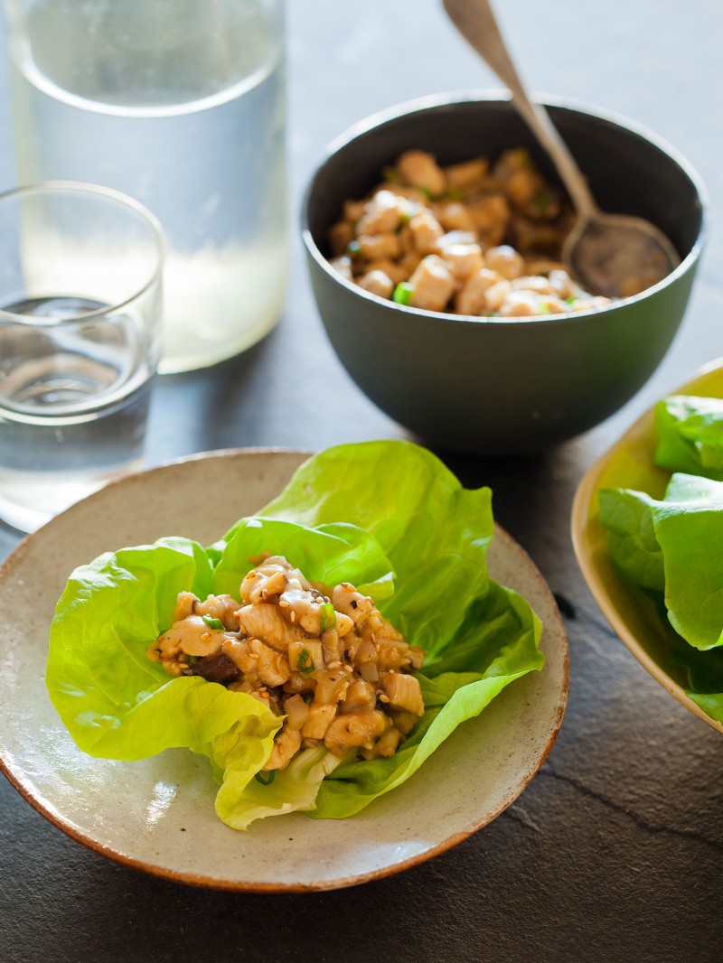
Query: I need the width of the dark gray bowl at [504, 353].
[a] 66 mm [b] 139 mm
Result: b
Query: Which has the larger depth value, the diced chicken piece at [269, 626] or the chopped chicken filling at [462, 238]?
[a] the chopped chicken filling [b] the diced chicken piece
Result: a
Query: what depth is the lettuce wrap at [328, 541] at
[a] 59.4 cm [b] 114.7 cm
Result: a
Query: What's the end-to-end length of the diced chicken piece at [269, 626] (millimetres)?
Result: 20 mm
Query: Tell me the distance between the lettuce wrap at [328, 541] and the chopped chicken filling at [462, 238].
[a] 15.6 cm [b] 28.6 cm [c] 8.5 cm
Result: a
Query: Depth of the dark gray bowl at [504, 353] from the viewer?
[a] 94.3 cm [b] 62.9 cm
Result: b
